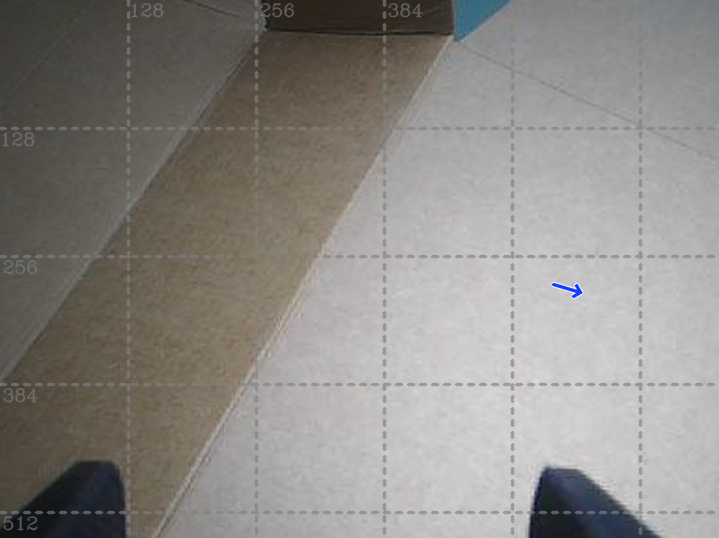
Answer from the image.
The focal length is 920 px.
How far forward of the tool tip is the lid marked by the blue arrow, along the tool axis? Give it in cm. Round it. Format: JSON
{"estimate_cm": 22}
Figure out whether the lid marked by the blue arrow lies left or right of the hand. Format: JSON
{"estimate": "right"}
